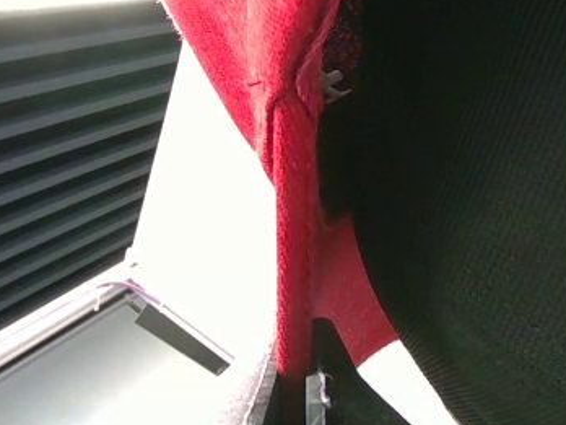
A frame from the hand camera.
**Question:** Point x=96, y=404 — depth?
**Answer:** Roughly 10.1 feet

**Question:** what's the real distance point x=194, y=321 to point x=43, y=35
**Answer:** Roughly 5.1 feet

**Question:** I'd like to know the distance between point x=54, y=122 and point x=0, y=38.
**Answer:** Roughly 1.4 feet

